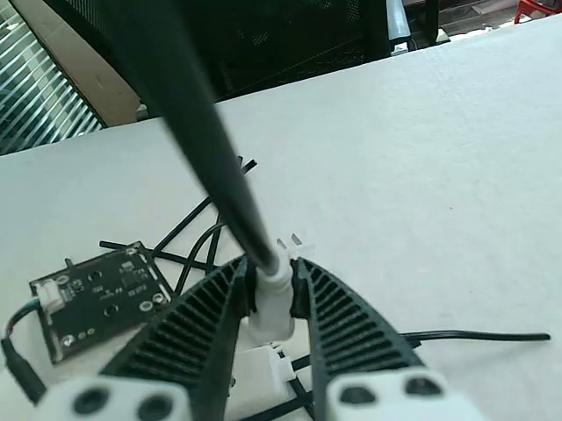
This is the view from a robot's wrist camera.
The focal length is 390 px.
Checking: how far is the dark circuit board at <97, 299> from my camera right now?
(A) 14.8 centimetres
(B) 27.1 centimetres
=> (B) 27.1 centimetres
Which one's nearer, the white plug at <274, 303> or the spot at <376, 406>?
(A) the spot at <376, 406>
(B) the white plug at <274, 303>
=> (A) the spot at <376, 406>
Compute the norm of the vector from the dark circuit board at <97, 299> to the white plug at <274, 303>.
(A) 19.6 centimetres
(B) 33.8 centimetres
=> (A) 19.6 centimetres
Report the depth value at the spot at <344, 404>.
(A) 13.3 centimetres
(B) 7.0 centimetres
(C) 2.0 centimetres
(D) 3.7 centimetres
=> (B) 7.0 centimetres
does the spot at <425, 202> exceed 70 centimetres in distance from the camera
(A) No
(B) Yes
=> (A) No
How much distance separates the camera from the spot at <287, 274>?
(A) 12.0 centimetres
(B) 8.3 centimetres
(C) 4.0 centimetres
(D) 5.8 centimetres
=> (A) 12.0 centimetres
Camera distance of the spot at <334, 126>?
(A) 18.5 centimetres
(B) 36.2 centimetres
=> (B) 36.2 centimetres
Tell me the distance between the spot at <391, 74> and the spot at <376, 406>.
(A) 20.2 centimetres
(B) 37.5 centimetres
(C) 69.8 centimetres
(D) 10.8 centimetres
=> (B) 37.5 centimetres
